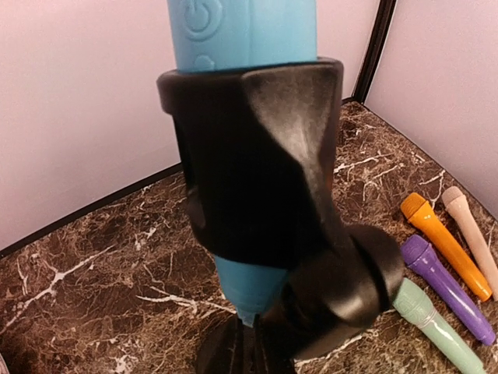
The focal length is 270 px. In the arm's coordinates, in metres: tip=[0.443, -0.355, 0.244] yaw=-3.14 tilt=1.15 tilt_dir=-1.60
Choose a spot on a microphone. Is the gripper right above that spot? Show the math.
Microphone: pixel (417, 210)
Where the gripper would land: (249, 329)
Gap right in the picture ≈ 0.288 m
Gap up in the picture ≈ 0.194 m
Picture right, in the arm's axes = (cos(yaw), sin(yaw)) = (cos(-3.14), sin(-3.14)) = (-1.000, -0.002)
Picture up, in the arm's axes = (-sin(yaw), cos(yaw)) = (0.002, -1.000)
Move = gap right · picture right + gap up · picture up = 0.288 · (-1.000, -0.002) + 0.194 · (0.002, -1.000) = (-0.288, -0.195) m
New position = tip + move = (0.443, -0.355) + (-0.288, -0.195) = (0.155, -0.550) m
Length of the move = √((-0.288)² + (-0.195)²) = 0.348 m
Lined up (within 0.02 m)? 0.348 ≥ 0.02, so no
